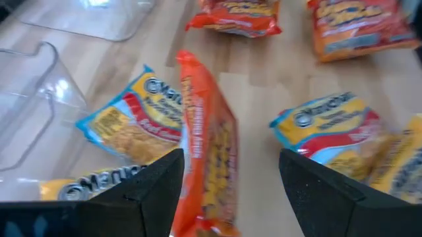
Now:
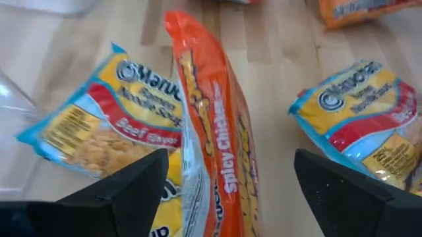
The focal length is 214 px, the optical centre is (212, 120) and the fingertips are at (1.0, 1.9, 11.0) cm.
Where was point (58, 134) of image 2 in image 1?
[100, 125]
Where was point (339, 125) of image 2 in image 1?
[306, 138]
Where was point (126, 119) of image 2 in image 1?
[148, 119]
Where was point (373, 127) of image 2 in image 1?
[332, 142]
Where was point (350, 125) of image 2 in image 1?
[314, 139]
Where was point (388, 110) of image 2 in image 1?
[348, 131]
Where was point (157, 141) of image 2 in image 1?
[166, 136]
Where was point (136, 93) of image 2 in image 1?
[156, 101]
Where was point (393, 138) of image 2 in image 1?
[347, 152]
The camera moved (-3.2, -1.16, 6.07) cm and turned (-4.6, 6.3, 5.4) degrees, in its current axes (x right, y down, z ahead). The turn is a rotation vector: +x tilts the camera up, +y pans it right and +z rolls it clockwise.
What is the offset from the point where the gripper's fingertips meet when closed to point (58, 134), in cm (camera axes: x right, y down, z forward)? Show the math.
Match in image 1: (100, 125)
Lens distortion: small
Without the rotation = (100, 125) rotated by (4.6, -6.3, -5.4) degrees = (68, 120)
Shift in y = 120 - 134 = -14 px
Pixels from centre = 120 - 120 = 0 px
Depth = (focal length * move down - pixels from centre * move ahead) / shift = (214 * (-1.16) - 0 * 6.07) / (-14) = (-248.24 - 0) / (-14) = -248.24 / (-14) = 17.7 cm
Right of the camera ~ -12.9 cm
Down from the camera ~ 1.2 cm
Offset = (right, down, depth) - fingertips = (-12.9, 1.2, 17.7) - (1.0, 1.9, 11.0) = (-13.9, -0.7, 6.7) cm
Between the fingers? no
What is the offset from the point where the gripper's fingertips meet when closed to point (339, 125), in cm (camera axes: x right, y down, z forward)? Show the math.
Match in image 1: (306, 138)
Lens distortion: small
Without the rotation = (306, 138) rotated by (4.6, -6.3, -5.4) degrees = (279, 113)
Shift in x = 279 - 339 = -60 px
Pixels from centre = 279 - 212 = 67 px
Depth = (focal length * move right - pixels from centre * move ahead) / shift = (214 * (-3.2) - 67 * 6.07) / (-60) = (-684.8 - 406.69) / (-60) = -1091.49 / (-60) = 18.2 cm
Right of the camera = (x - centre x) * depth / focal length = (339 - 212) * 18.2 / 214 = 10.8 cm
Down from the camera = (y - centre y) * depth / focal length = (125 - 120) * 18.2 / 214 = 0.4 cm
Offset = (right, down, depth) - fingertips = (10.8, 0.4, 18.2) - (1.0, 1.9, 11.0) = (9.8, -1.5, 7.2) cm
Between the fingers? no
